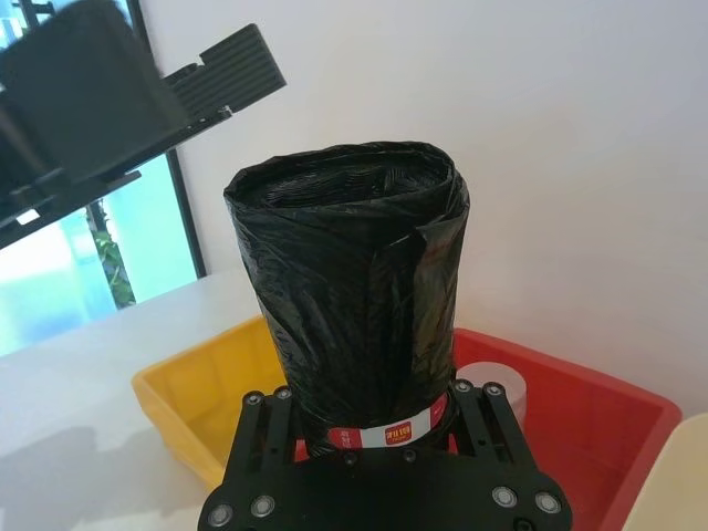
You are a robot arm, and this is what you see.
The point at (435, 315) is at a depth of 10.9 centimeters.
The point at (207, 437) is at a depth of 40.0 centimeters.
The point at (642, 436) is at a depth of 29.1 centimeters.
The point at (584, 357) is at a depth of 39.0 centimeters.
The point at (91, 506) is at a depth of 34.6 centimeters.
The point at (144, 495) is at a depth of 34.9 centimeters.
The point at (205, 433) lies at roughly 40.4 centimeters from the camera.
